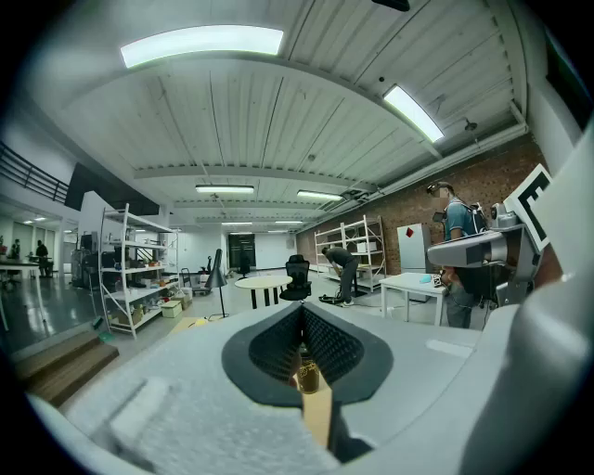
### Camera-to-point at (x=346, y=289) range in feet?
8.3

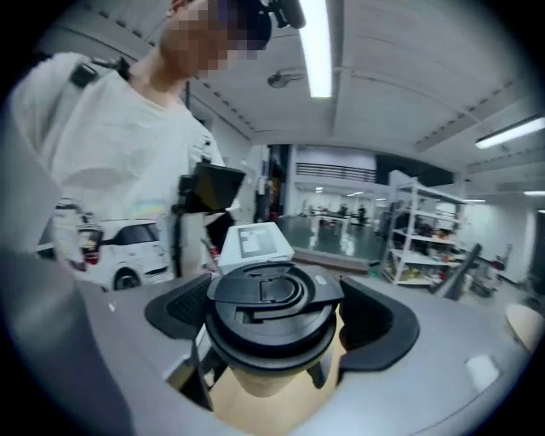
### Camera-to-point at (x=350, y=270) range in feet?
6.8

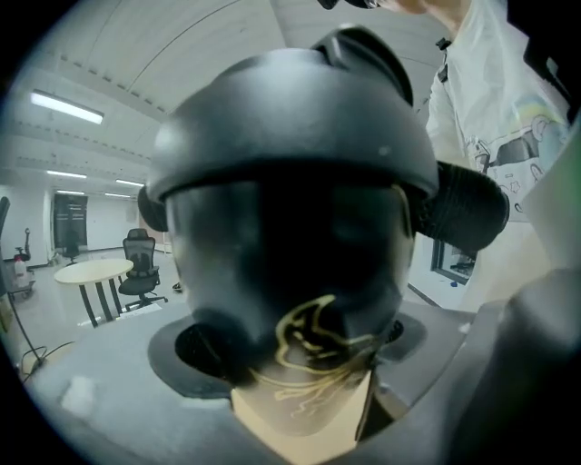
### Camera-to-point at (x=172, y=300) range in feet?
5.1

